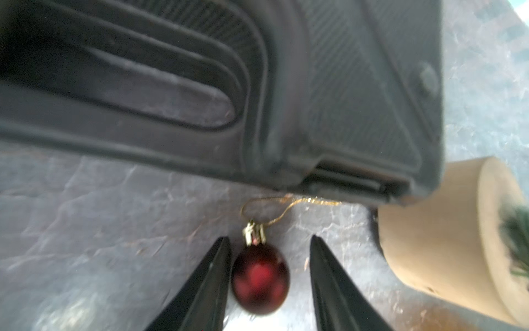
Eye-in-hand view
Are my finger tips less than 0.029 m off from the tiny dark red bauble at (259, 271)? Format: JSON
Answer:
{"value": true}
